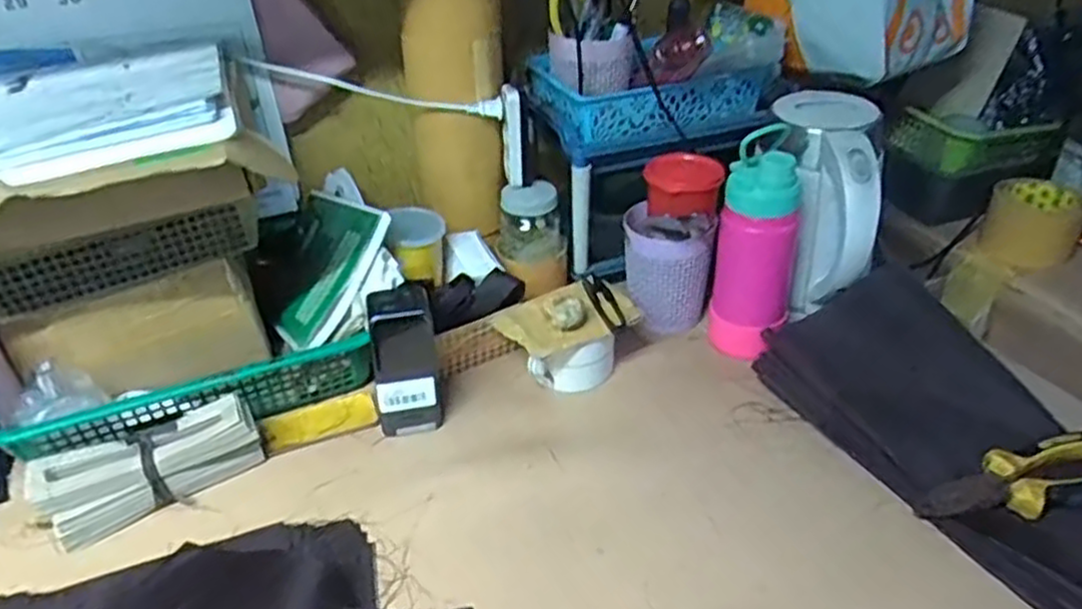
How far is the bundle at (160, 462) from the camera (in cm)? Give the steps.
Opposite edges: (33, 509), (260, 432)
Physical span ≈ 19.8 cm
Apparent span = √((260 − 33)² + (509 − 432)²) = 240 px
Focal length ≈ 740 px
Depth = focal length × physical span / apparent span = 740 × 19.8 / 240 = 61.0 cm
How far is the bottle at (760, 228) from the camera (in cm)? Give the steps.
Opposite edges: (772, 124), (743, 360)
Physical span ≈ 22.5 cm
Apparent span = √((772 − 743)² + (360 − 124)²) = 238 px
Depth = focal length × physical span / apparent span = 740 × 22.5 / 238 = 70.0 cm
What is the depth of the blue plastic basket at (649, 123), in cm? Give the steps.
Opposite edges: (530, 97), (757, 111)
Physical span ≈ 25.6 cm
Apparent span = √((757 − 530)² + (111 − 97)²) = 227 px
Depth = focal length × physical span / apparent span = 740 × 25.6 / 227 = 83.5 cm
